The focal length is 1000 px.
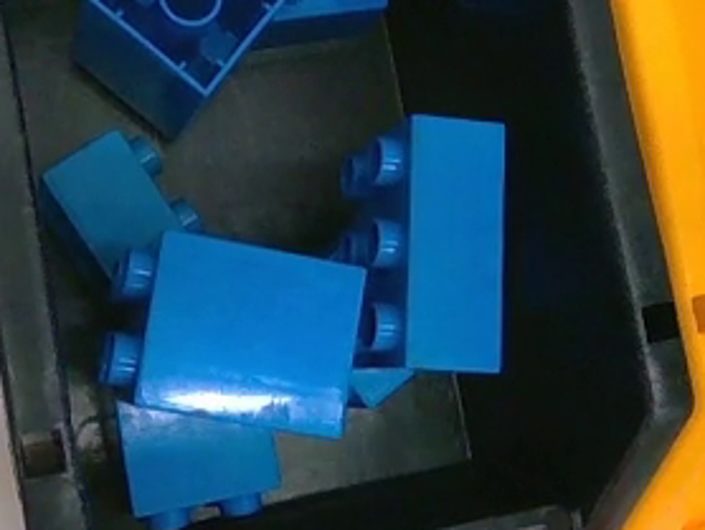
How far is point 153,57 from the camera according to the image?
7.83 inches

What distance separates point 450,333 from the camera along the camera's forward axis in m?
0.188

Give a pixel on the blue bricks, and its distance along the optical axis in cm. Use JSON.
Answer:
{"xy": [247, 333], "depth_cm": 17.6}

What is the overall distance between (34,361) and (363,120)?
0.421 ft

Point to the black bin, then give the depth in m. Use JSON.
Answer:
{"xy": [1, 67], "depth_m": 0.155}

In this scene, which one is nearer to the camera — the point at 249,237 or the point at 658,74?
the point at 658,74

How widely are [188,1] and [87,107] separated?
0.042 meters

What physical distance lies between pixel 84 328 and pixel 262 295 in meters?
0.067

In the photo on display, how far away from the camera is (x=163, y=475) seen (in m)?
0.199

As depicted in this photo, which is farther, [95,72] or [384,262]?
[95,72]

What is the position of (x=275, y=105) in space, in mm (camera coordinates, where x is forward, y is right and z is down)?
(250, -20, -40)

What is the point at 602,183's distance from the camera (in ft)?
0.622

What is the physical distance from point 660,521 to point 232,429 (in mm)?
93

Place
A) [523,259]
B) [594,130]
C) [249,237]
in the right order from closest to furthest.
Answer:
[594,130] → [523,259] → [249,237]

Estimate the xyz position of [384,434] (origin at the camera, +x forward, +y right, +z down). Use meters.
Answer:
(0.249, 0.007, 0.042)

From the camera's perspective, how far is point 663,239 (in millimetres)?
191

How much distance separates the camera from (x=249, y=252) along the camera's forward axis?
0.178m

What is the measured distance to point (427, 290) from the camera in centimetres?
18.8

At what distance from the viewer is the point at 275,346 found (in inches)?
6.97
